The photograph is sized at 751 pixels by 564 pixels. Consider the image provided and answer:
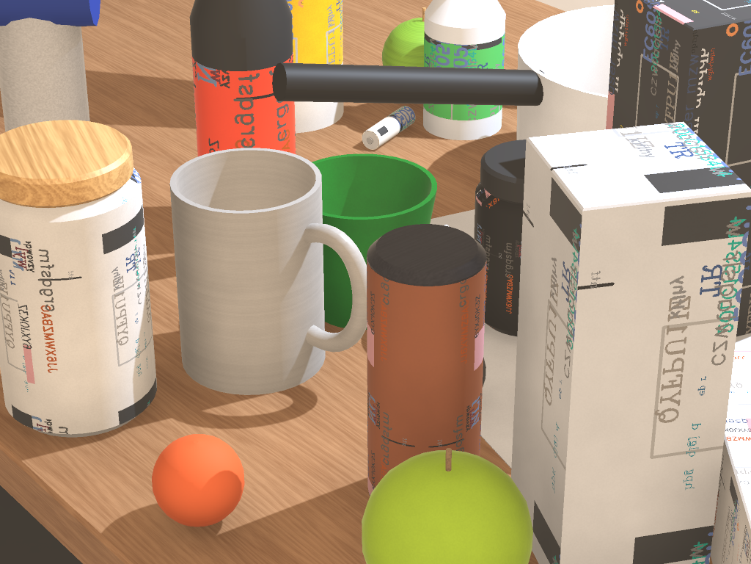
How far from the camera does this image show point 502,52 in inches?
45.34

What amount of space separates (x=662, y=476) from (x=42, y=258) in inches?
11.99

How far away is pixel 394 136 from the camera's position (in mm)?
1164

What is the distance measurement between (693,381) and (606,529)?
7.8cm

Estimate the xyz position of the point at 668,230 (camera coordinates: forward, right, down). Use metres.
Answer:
(0.655, 0.115, -0.020)

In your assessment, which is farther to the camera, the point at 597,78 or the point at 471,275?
the point at 597,78

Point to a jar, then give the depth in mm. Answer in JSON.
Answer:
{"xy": [73, 280], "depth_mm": 797}

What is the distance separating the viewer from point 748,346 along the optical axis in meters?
0.922

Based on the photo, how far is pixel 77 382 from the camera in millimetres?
824

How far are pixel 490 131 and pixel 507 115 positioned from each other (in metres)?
0.039

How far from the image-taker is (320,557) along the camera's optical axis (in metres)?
0.762

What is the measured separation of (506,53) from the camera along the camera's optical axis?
1.307 meters

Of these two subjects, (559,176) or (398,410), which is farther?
(398,410)

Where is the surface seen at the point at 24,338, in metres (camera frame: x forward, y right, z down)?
(0.816, -0.171, 0.028)

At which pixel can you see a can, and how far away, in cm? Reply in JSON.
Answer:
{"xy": [424, 344], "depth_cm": 73.2}

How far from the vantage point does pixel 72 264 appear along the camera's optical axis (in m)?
0.793

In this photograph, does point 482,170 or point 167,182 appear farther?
point 167,182

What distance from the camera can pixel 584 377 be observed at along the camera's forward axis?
0.680m

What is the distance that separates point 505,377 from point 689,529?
18.5 centimetres
